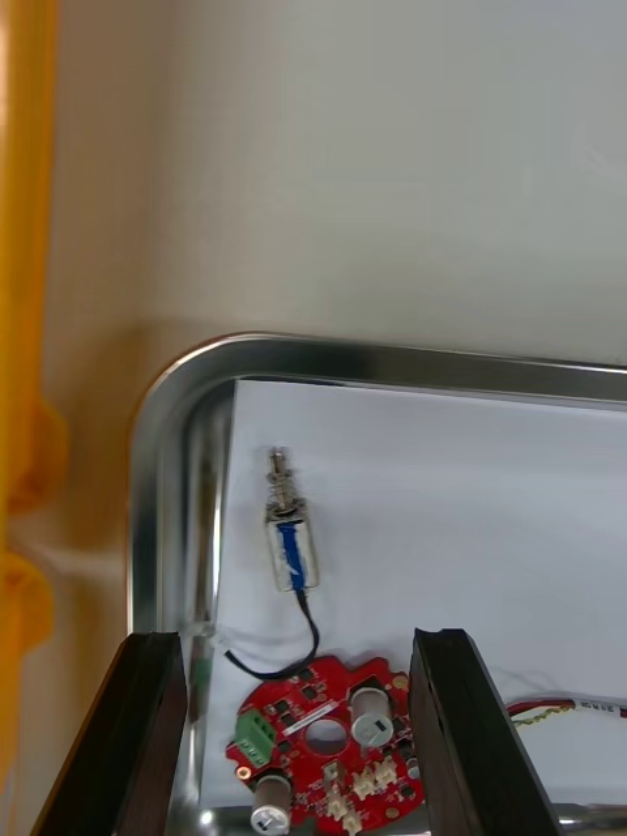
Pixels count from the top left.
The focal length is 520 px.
What's the grasp width for the green terminal block seen at (254, 736)?
2.0 cm
If you measured straight from the white strip label seen at (327, 707) to the metal tray seen at (179, 446) with a ruler, what would you get?
13.8 cm
